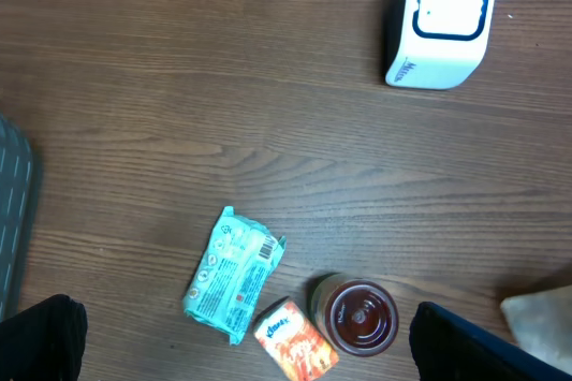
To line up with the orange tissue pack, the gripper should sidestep right.
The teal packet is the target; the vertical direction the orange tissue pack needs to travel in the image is up.
